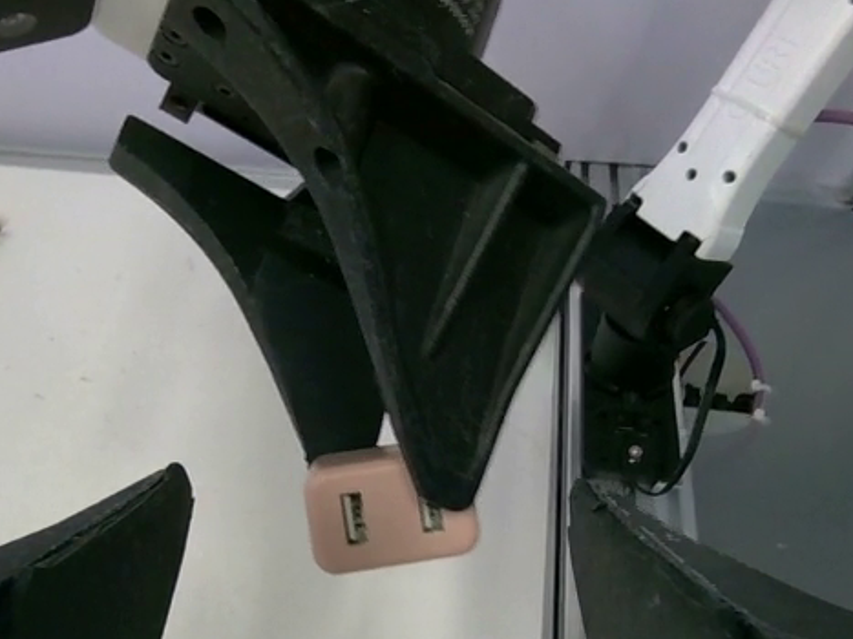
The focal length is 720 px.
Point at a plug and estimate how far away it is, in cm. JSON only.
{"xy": [369, 521], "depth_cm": 16.9}
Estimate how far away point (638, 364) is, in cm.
51.2
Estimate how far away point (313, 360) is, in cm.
21.0
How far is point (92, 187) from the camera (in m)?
0.729
